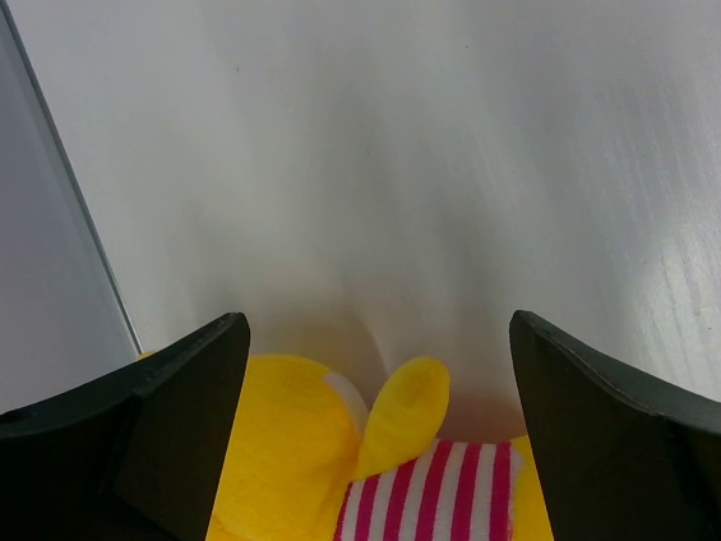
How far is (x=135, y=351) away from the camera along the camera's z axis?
34.3cm

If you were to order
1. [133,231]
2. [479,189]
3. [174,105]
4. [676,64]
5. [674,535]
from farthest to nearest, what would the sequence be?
[133,231]
[174,105]
[479,189]
[676,64]
[674,535]

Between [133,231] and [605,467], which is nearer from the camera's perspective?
[605,467]

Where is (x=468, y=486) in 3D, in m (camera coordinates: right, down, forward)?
(0.037, 0.073, 0.169)

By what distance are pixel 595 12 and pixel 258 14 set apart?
0.14m

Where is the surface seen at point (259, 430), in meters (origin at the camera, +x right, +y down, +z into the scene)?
(-0.037, 0.059, 0.186)

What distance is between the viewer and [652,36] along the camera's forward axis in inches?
6.31

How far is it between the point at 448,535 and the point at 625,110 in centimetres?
15.5

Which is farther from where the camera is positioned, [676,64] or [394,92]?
[394,92]

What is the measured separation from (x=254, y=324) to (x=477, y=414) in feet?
0.40

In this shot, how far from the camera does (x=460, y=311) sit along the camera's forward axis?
0.21 m

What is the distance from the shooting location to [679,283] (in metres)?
0.17

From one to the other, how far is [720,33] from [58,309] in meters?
0.39

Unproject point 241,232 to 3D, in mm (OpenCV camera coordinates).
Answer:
(-60, -19, 255)

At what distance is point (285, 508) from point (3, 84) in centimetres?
35.1

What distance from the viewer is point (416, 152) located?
0.20m

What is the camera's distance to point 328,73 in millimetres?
214

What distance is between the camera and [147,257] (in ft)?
0.95

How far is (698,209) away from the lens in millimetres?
166

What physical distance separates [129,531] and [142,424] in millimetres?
17

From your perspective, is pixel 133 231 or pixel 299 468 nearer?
pixel 299 468

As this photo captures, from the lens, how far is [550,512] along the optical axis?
11.4 centimetres

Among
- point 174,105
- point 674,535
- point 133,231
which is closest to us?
point 674,535
